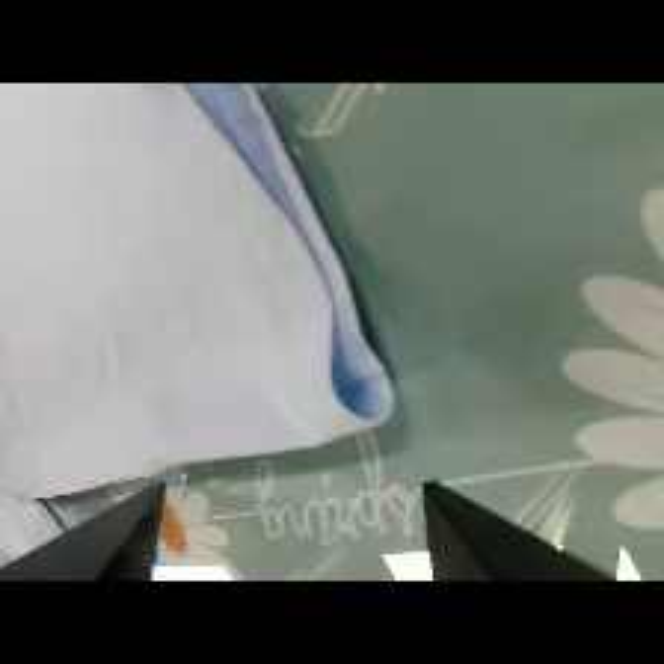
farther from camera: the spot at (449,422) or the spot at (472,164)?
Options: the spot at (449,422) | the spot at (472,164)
the spot at (449,422)
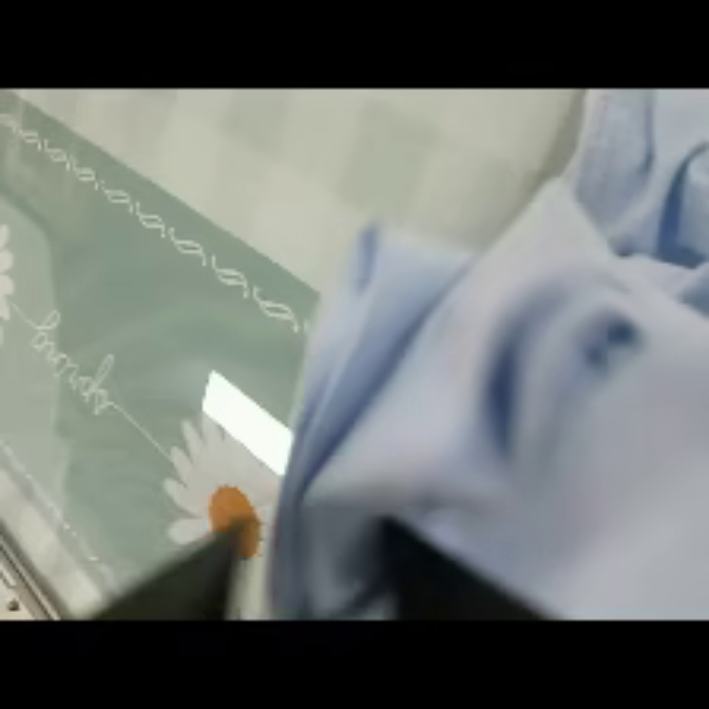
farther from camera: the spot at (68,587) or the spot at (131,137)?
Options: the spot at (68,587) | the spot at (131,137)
the spot at (68,587)
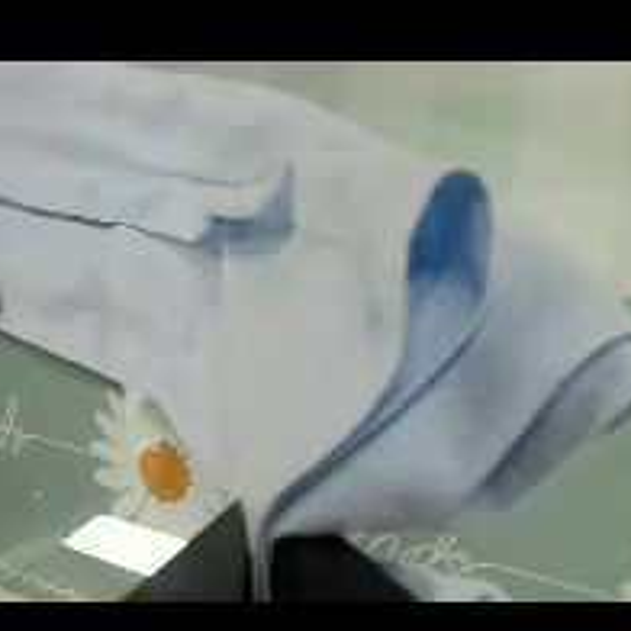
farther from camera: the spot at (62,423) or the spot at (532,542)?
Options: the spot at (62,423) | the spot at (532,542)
the spot at (62,423)
